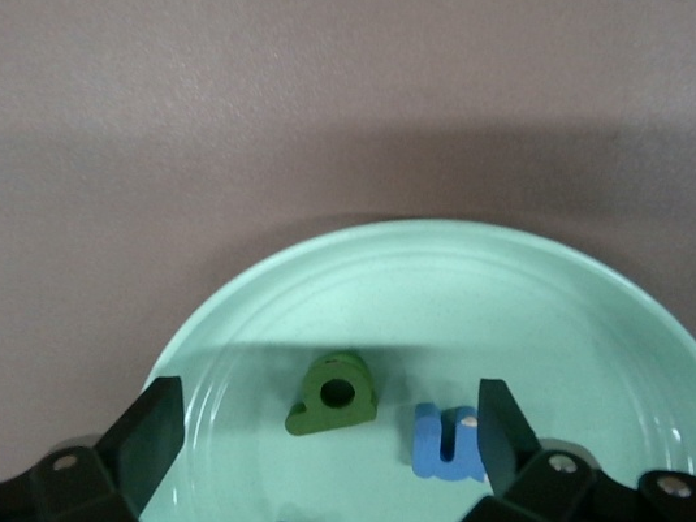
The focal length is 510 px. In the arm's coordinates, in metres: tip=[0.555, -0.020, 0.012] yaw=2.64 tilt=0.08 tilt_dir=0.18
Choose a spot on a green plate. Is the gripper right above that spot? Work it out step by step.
Green plate: at (445, 305)
Where the gripper would land: (332, 398)
Gap right in the image ≈ 0.038 m
Gap up in the image ≈ 0.030 m
Image right, in the arm's axes = (cos(yaw), sin(yaw)) = (cos(2.64), sin(2.64)) = (-0.877, 0.481)
Image up, in the arm's axes = (-sin(yaw), cos(yaw)) = (-0.481, -0.877)
Move = gap right × image right + gap up × image up = 0.038 × (-0.877, 0.481) + 0.030 × (-0.481, -0.877) = (-0.048, -0.008) m
Target = tip + move = (0.555, -0.020) + (-0.048, -0.008) = (0.507, -0.028) m
Distance to move = √((-0.048)² + (-0.008)²) = 0.049 m
Lined up (within 0.02 m)? 0.049 ≥ 0.02, so no
